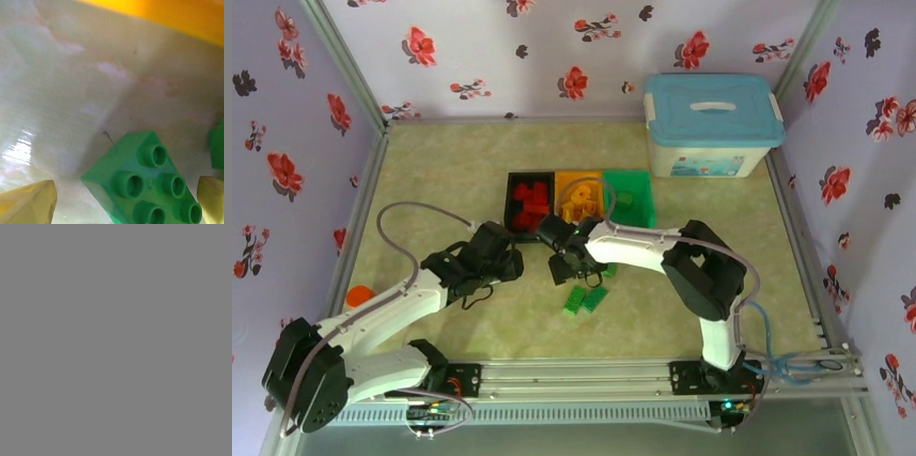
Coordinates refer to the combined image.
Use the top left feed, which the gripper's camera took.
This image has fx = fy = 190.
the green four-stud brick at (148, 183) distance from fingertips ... 0.025 metres
